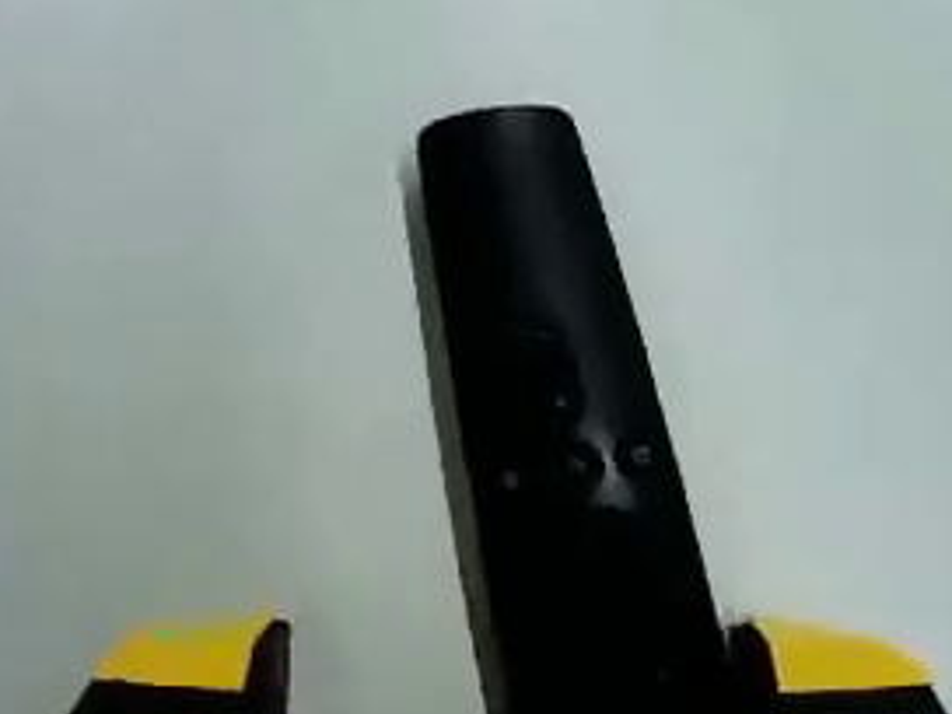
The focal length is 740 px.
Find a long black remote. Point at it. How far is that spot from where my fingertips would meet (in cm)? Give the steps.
Where the fingertips would meet: pixel (573, 594), depth ≈ 12.8 cm
Long black remote: pixel (593, 565), depth ≈ 11.6 cm
Forward = object depth - fingertip depth = 11.6 - 12.8 = -1.2 cm
Right of the fingertips ≈ 0.2 cm
Down from the fingertips ≈ -1.0 cm
Distance = sqrt(forward^2 + right^2 + down^2) = sqrt((-1.2)^2 + 0.2^2 + (-1.0)^2) = 1.6 cm
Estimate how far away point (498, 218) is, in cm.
14.7
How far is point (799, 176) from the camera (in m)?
0.17
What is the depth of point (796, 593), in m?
0.12
